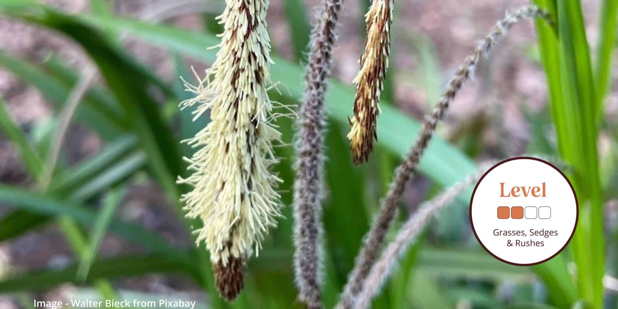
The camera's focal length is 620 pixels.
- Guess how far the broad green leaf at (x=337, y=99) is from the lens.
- Approximately 138mm.
